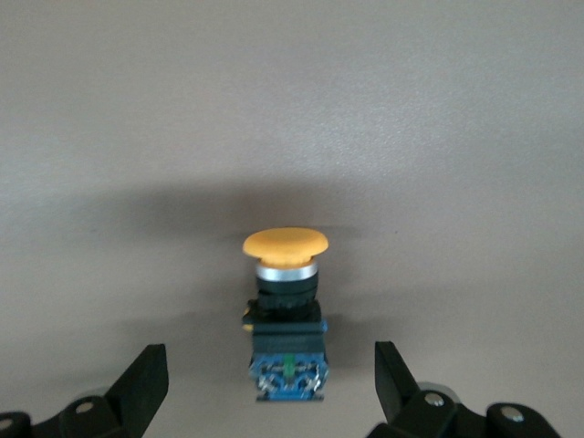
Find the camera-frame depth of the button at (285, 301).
6.5 inches.
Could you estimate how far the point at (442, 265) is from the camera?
7.2 inches.
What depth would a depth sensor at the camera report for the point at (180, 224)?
7.0 inches.
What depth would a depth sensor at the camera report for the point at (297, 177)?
6.9 inches.
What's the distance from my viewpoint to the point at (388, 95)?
6.7 inches.
